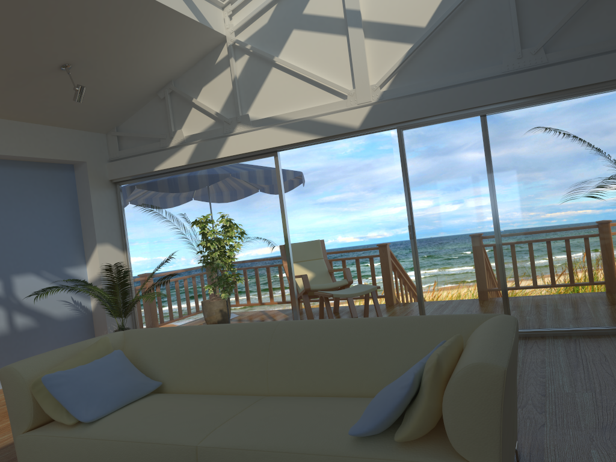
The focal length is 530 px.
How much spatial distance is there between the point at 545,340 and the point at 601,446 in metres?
2.02

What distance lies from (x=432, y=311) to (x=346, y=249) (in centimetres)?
691

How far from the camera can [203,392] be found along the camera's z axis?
2.89 metres

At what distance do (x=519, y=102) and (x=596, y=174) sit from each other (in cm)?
84

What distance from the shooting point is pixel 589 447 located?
243 centimetres

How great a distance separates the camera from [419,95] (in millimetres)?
4745

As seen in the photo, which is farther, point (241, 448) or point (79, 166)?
point (79, 166)

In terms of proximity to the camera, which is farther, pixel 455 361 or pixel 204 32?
pixel 204 32

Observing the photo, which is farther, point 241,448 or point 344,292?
point 344,292

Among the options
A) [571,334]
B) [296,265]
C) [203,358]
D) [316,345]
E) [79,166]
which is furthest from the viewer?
[296,265]

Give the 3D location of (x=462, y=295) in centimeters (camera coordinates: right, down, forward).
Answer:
(138, 58, 476)

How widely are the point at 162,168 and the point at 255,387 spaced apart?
3.78 metres

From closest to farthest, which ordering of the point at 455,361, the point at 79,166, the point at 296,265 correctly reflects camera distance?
the point at 455,361 < the point at 79,166 < the point at 296,265

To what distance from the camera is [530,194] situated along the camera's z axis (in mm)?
4484

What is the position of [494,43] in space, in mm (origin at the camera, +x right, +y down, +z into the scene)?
(1597, -1608, 4562)

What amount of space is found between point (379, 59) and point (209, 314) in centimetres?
324

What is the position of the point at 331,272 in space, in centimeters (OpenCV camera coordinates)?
(31, 55, 706)

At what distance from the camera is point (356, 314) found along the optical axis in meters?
6.51

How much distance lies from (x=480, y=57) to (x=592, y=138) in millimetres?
1147

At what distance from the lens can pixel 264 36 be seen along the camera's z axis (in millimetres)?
5452

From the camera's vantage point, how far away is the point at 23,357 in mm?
5272

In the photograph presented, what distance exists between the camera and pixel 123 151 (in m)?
6.24

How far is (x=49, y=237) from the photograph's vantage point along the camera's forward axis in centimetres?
569
